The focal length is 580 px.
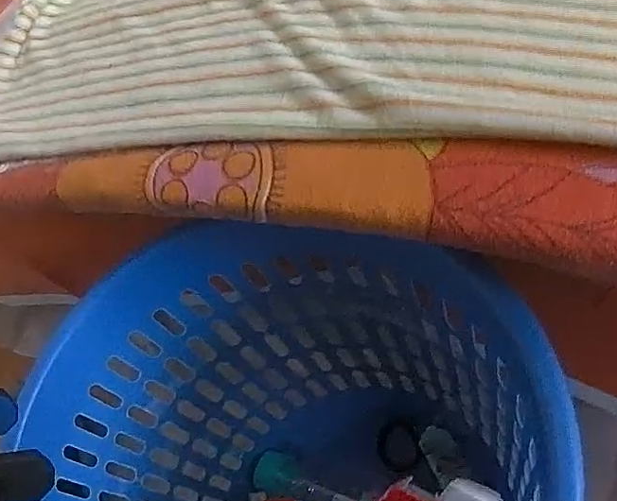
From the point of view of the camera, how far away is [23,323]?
2.262 ft

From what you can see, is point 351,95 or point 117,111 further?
point 117,111

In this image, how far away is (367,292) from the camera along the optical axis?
0.288 meters

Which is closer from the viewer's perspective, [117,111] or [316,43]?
[316,43]

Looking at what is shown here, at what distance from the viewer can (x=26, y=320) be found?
688 millimetres

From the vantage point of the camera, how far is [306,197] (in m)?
0.183

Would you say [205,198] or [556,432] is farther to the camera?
[205,198]

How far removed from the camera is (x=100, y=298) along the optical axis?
27.0 centimetres

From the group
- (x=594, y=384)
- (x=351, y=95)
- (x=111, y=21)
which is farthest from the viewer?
(x=111, y=21)

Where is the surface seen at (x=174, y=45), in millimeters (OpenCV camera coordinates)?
(-60, -96, 252)

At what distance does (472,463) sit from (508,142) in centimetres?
26.9

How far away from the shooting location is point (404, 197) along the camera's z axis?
0.560 feet

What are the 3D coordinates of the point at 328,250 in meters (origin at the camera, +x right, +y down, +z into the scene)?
(0.009, 0.000, 0.270)

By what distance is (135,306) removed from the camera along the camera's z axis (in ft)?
0.932

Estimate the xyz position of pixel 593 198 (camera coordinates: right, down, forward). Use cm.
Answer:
(7.9, -1.8, 14.9)

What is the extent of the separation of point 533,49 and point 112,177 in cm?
16.2

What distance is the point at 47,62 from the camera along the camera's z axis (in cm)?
29.6

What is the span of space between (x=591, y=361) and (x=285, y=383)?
205 millimetres

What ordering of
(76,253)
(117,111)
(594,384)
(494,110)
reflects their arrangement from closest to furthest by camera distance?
(494,110) < (117,111) < (594,384) < (76,253)

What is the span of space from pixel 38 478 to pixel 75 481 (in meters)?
0.119

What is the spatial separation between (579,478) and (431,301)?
0.111 meters

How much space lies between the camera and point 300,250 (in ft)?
0.907

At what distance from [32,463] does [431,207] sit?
147 mm
